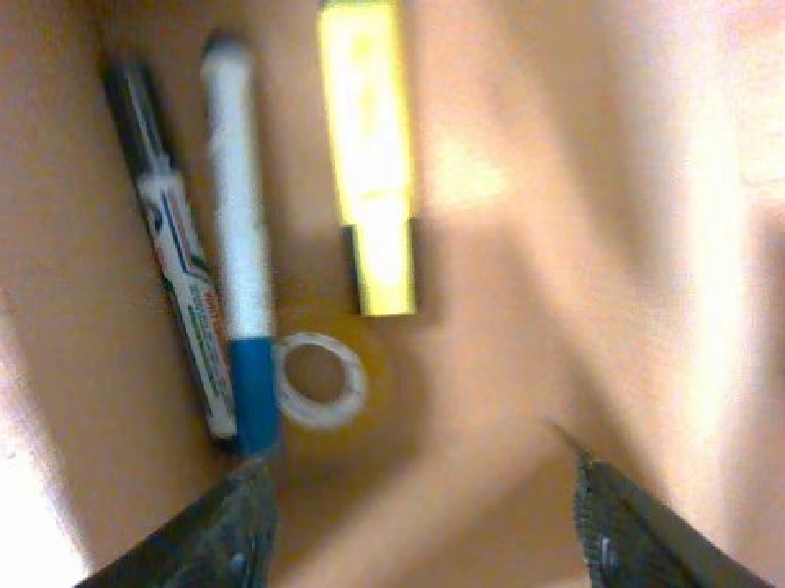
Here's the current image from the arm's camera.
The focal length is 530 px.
I'm trying to figure out the layout here. Is the yellow highlighter @ 363,79 on the left or the right of the blue pen @ 226,57 in the photo?
Answer:
right
In which horizontal direction in the image must the tape roll @ 331,427 be moved to line up with the gripper?
Answer:
right
To increase the distance from the blue pen @ 226,57, which vertical direction in the image should the gripper take?
Answer:
down
With respect to the picture, does the blue pen @ 226,57 head down or up to reach the tape roll @ 331,427?
Answer:
down
In the image, is the yellow highlighter @ 363,79 down or up with respect to the tape roll @ 331,427?
Answer:
up
